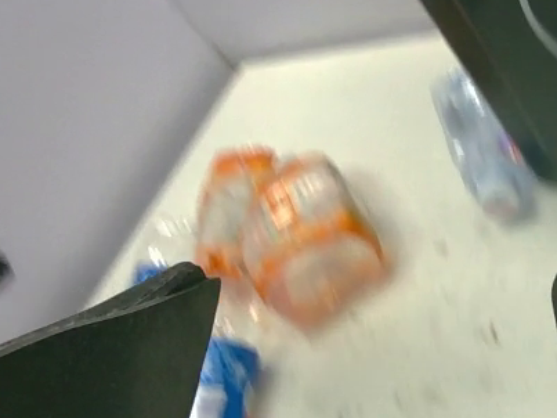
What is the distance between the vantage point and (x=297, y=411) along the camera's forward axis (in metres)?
0.478

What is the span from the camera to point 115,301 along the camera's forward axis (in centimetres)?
12.2

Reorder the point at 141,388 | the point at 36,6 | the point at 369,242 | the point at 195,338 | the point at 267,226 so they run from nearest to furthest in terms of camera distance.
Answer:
the point at 141,388
the point at 195,338
the point at 369,242
the point at 267,226
the point at 36,6

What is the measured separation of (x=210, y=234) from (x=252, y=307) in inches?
3.31

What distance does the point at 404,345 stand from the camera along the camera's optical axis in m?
0.451

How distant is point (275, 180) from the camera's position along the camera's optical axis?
568 mm

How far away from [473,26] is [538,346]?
21.4cm

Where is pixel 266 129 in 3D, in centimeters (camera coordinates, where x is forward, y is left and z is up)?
(77.1, 1.2, 10.0)

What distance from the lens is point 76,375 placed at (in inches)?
3.67

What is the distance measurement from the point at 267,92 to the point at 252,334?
1.237ft

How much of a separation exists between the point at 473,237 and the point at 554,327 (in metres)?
0.109

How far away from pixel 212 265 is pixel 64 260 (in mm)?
285

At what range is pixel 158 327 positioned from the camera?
12.2 centimetres

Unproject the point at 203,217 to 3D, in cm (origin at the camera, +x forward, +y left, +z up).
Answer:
(63.5, 7.2, -0.9)

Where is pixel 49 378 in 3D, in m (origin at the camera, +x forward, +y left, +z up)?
(0.087, 0.030, -0.023)

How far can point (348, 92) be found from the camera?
0.707 meters

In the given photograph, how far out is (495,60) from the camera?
34.0 centimetres

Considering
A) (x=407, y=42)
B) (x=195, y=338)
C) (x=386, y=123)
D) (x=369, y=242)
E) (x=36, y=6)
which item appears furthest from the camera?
(x=36, y=6)

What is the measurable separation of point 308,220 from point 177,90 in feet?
1.492

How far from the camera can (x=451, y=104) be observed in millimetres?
544

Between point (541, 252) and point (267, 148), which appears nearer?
point (541, 252)

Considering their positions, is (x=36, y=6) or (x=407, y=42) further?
(x=36, y=6)

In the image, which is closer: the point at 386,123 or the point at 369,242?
the point at 369,242
